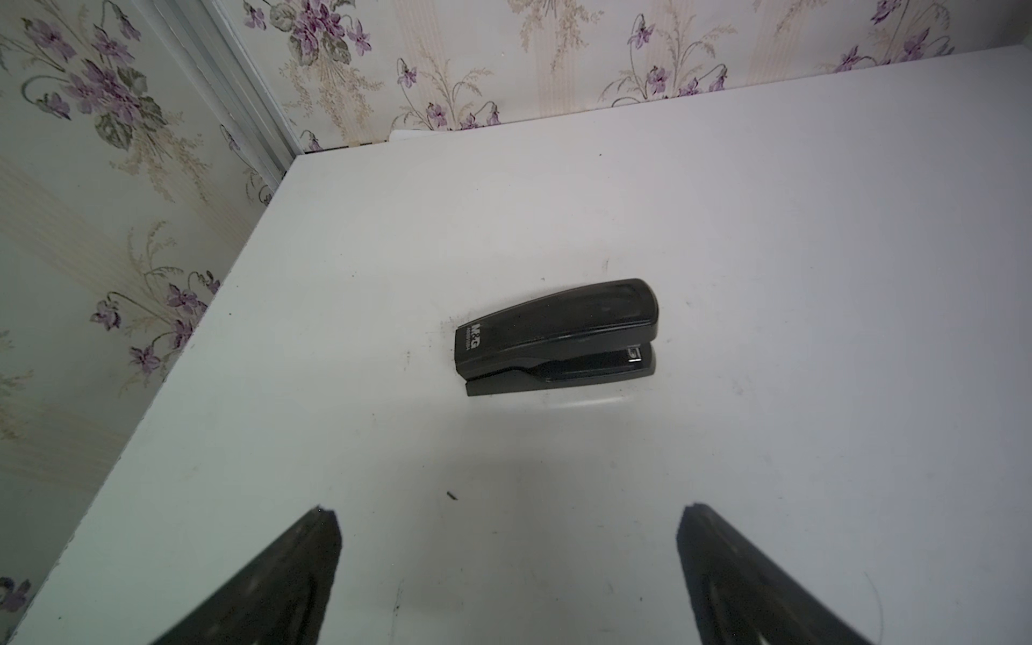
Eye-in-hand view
Q: How wide is the black stapler at x=575, y=337, so I know how far to open the claw (centimeters)? Answer in a sentence.
A: I'd put it at 4.6 centimetres.
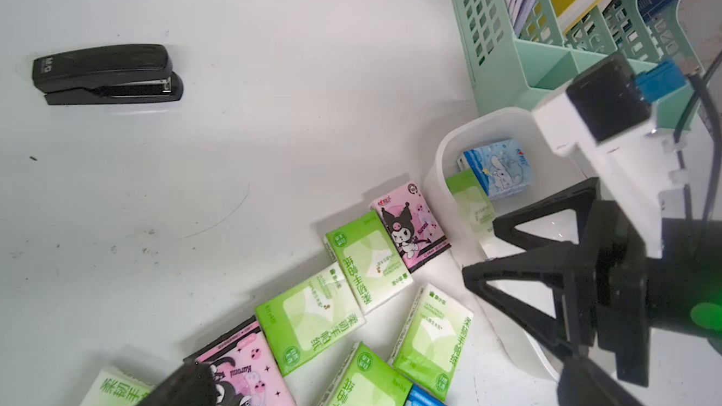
Q: How wide is the box at x=361, y=246, so I know how far to open the claw (centimeters)? Answer in a sentence.
A: I'd put it at 5.1 centimetres.
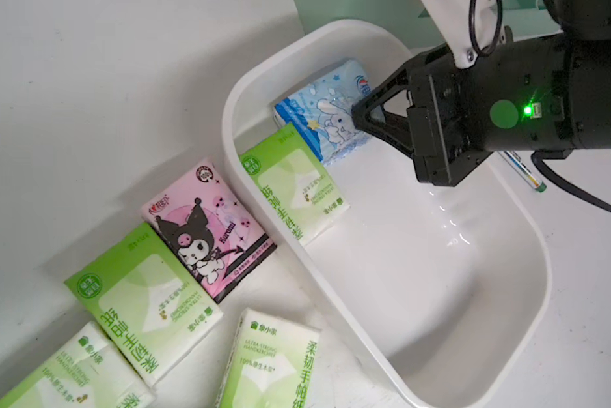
Q: How wide is the light green pack at x=156, y=311, so I know how far to open the claw (centimeters)? Answer in a sentence.
A: I'd put it at 7.1 centimetres.
